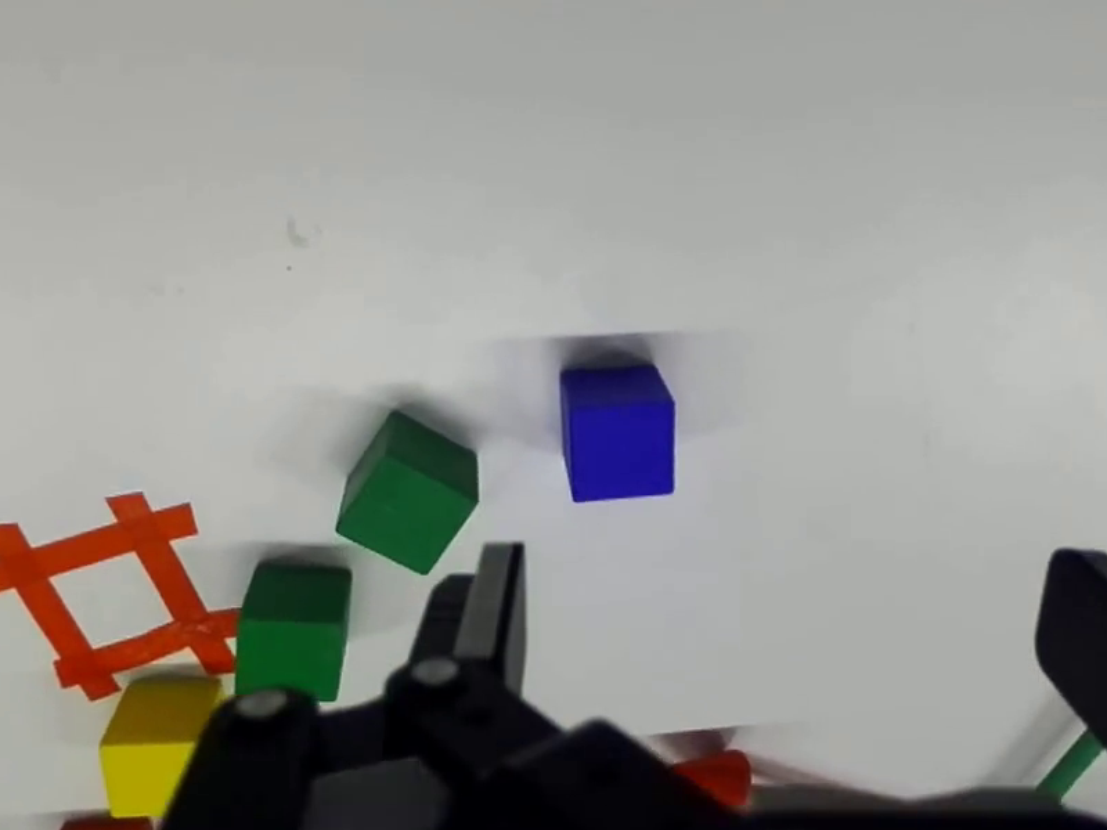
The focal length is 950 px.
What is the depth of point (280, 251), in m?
0.431
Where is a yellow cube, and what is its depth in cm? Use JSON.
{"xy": [163, 746], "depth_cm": 47.7}
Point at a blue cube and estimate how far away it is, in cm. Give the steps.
Pixel: (619, 435)
Edge pixels: (613, 365), (624, 498)
Size in the image = √((624 − 613)² + (498 − 365)²) = 133 px
Actual size ≈ 6.7 cm
Distance from the camera = focal length × actual size ÷ size in the image = 950 × 6.7 ÷ 133 = 47.9 cm
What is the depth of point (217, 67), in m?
0.397
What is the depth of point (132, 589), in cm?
49.4
